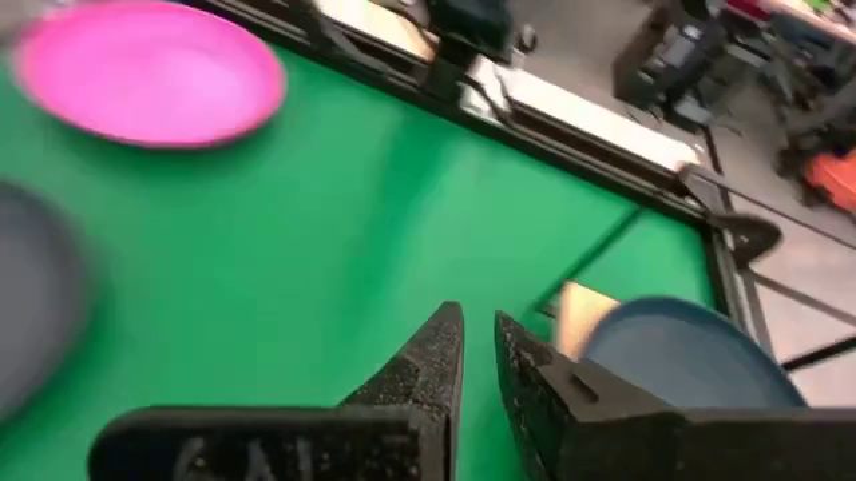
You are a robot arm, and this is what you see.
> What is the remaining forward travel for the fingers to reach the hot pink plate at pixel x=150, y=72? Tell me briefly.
Still 324 millimetres.
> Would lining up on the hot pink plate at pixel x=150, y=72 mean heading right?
No.
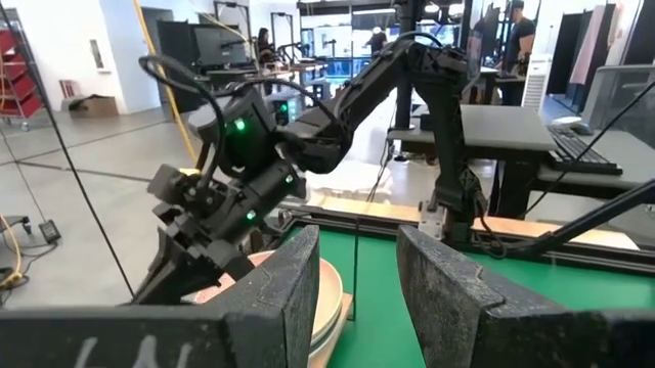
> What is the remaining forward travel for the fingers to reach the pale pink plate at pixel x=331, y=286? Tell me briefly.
Still 267 millimetres.
